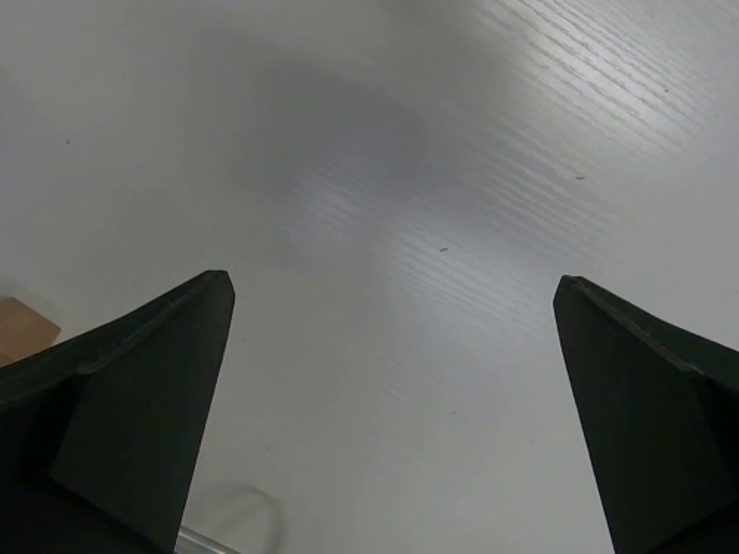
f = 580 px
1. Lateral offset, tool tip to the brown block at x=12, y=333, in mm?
Left 183 mm
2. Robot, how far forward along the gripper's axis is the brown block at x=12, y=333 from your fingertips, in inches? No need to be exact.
2 in
